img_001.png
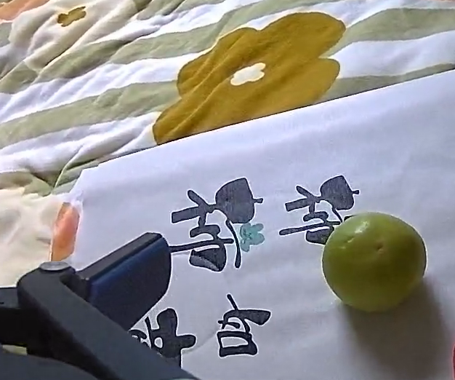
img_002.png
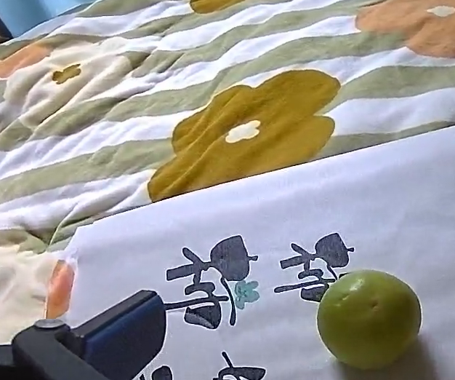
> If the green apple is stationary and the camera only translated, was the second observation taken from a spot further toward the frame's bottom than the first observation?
no
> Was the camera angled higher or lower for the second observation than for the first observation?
higher
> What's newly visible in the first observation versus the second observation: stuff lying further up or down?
down
